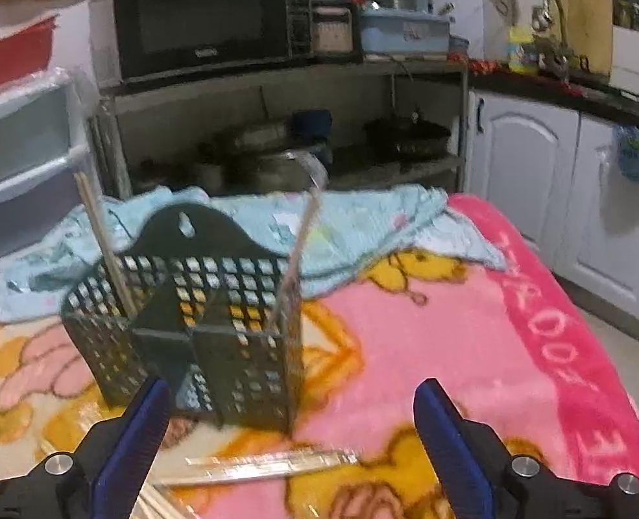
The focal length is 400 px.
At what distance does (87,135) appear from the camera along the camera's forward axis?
0.713 metres

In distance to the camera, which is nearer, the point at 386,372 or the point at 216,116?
the point at 386,372

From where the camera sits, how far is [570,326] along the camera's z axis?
0.360 meters

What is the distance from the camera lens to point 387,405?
305 millimetres

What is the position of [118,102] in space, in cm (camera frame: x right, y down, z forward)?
(-37.2, -30.3, 64.3)

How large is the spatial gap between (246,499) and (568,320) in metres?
0.362

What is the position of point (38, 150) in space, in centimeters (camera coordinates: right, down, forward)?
(-54.8, -22.6, 62.4)

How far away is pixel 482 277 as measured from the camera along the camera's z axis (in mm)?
452

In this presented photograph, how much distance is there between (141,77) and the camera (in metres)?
0.673

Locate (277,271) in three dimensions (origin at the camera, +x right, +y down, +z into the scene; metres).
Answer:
(-0.031, 0.009, 0.294)

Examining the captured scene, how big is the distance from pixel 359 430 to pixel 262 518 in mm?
100

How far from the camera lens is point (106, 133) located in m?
0.650

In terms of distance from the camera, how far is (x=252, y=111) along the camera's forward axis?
1224 mm

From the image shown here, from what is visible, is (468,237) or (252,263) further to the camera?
(468,237)

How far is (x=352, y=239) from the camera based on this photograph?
0.508m

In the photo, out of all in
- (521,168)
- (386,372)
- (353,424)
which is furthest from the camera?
(521,168)

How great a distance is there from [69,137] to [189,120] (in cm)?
47.7

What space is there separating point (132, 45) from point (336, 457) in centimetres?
77.0

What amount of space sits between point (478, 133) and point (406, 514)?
1369 mm

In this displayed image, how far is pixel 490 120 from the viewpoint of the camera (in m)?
1.258

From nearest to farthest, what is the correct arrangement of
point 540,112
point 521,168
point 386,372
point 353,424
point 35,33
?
1. point 353,424
2. point 386,372
3. point 35,33
4. point 540,112
5. point 521,168

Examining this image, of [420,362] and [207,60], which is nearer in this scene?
[420,362]

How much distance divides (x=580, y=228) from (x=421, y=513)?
1230 mm
